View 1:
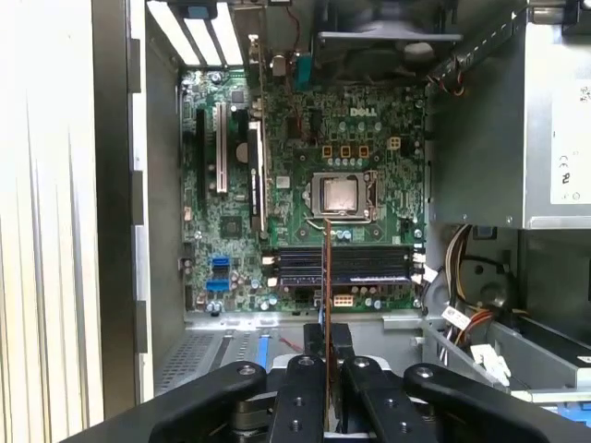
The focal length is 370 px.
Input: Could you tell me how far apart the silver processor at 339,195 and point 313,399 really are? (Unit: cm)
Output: 28.6
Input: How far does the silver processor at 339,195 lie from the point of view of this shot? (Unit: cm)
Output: 36.5
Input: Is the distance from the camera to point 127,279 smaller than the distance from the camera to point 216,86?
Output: Yes.
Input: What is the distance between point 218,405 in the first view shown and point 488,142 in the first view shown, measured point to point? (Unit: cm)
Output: 26.5
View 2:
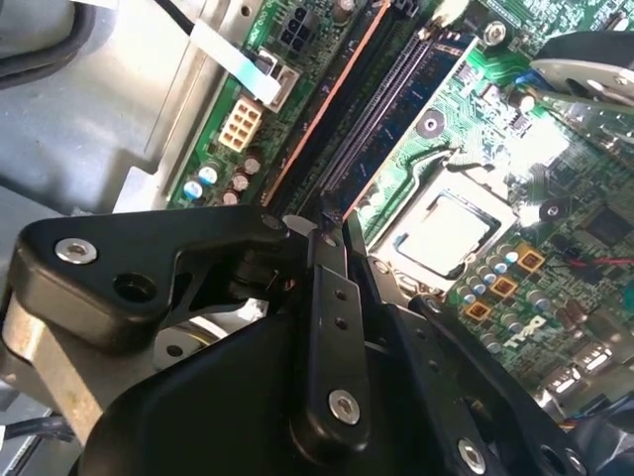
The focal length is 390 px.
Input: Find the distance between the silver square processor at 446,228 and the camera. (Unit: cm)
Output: 18.3
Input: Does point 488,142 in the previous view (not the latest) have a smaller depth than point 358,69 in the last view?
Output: No.
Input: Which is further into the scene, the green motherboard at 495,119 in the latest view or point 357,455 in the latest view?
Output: green motherboard at 495,119 in the latest view
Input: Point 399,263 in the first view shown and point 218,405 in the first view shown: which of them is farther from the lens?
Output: point 399,263 in the first view shown
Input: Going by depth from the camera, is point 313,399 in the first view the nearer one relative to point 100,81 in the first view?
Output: Yes.
